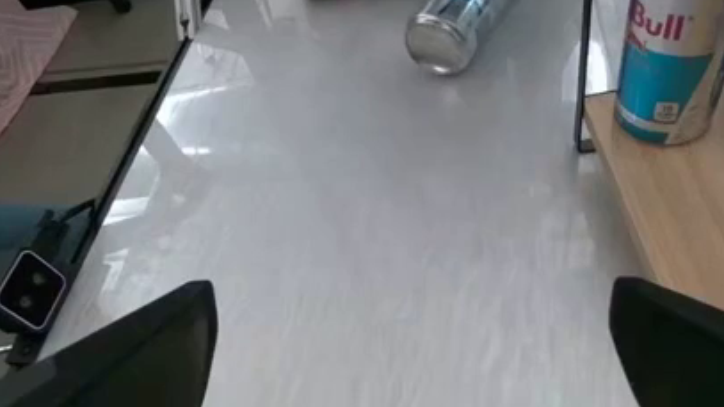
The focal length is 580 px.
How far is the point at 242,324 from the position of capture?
0.37 meters

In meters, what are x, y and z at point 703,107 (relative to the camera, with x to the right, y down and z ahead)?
(0.179, -0.050, 0.305)

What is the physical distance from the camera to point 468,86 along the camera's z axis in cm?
46.6

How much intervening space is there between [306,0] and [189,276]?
333mm

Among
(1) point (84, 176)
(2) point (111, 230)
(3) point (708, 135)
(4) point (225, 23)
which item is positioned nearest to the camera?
(3) point (708, 135)

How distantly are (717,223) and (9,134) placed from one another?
7.211ft

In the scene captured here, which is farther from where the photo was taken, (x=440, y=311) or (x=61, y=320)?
(x=61, y=320)

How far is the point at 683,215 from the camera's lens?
298mm

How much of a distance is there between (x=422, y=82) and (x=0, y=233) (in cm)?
54.8

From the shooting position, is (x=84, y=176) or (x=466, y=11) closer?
(x=466, y=11)

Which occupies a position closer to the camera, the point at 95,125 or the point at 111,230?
the point at 111,230

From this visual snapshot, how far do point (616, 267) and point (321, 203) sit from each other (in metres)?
0.20

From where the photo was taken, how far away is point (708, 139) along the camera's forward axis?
32.3cm

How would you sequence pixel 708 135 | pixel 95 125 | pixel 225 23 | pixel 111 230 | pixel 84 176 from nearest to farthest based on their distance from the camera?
pixel 708 135
pixel 111 230
pixel 225 23
pixel 84 176
pixel 95 125

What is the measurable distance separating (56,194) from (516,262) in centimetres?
168.0

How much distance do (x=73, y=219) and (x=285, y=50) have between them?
0.797 ft

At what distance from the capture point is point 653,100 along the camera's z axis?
0.31 metres

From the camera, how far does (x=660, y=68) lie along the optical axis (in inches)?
11.42

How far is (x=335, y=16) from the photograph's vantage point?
22.55 inches

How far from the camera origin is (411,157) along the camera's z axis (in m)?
0.43

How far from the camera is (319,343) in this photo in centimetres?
35.0

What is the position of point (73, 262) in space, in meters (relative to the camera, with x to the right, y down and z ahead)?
(-0.218, 0.045, 0.435)

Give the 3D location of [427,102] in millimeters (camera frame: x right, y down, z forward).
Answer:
(52, -80, 465)
